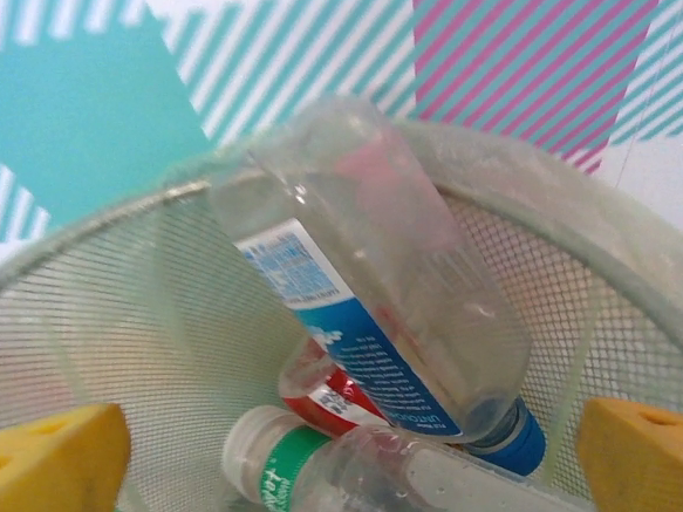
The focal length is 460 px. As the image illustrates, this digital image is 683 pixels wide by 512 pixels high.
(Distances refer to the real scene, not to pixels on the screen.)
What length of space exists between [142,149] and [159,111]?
0.069 ft

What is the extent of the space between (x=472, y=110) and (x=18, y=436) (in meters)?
0.182

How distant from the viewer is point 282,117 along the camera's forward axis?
0.611 feet

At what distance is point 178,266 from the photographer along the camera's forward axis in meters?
0.202

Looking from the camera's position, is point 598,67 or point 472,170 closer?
point 472,170

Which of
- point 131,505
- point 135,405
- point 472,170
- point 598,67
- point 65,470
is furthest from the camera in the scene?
point 131,505

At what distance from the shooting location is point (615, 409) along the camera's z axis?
8.3 centimetres

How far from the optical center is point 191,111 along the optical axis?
0.182 m

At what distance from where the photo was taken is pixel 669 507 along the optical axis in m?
0.069

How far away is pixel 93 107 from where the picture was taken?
17.7cm

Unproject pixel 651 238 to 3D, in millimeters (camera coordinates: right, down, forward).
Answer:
(86, -5, 126)

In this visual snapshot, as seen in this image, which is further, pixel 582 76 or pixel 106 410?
pixel 582 76

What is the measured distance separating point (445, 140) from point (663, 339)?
8.9 centimetres

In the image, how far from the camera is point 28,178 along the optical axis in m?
0.199

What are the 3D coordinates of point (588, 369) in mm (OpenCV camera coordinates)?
(85, 39, 157)

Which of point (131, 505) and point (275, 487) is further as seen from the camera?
point (131, 505)

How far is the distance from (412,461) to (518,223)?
0.092m

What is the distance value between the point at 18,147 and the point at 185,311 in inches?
3.82

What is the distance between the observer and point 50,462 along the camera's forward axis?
0.071m

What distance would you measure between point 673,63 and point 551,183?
0.095 metres

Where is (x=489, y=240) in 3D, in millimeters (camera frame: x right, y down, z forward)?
(54, -6, 169)

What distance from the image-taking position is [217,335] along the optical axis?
0.785ft

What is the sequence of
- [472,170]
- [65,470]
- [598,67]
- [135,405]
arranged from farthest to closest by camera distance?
1. [135,405]
2. [598,67]
3. [472,170]
4. [65,470]
